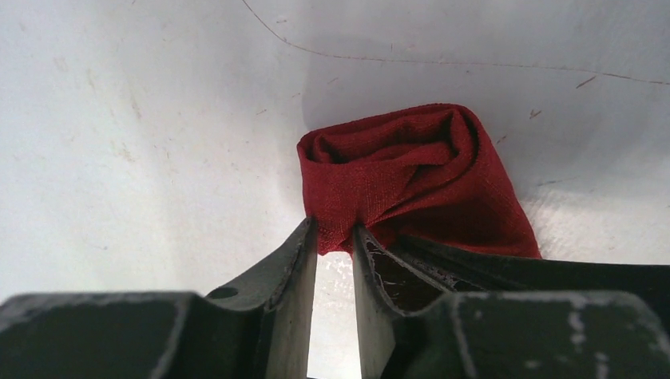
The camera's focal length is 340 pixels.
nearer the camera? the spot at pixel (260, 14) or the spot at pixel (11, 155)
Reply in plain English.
The spot at pixel (260, 14) is nearer.

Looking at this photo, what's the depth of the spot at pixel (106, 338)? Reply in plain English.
Roughly 1.2 in from the viewpoint.

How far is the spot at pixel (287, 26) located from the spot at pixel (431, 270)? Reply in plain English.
Roughly 4.2 in.

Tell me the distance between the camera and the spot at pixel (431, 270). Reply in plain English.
Somewhere near 5.2 in.

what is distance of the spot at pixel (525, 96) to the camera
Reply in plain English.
It's roughly 5.2 in from the lens.

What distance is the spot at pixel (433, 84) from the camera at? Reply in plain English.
It's 5.3 in away.

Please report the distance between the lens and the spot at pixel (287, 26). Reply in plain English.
Looks like 5.0 in.

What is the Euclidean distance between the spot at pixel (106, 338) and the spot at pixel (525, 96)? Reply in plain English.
Best guess: 5.8 in.

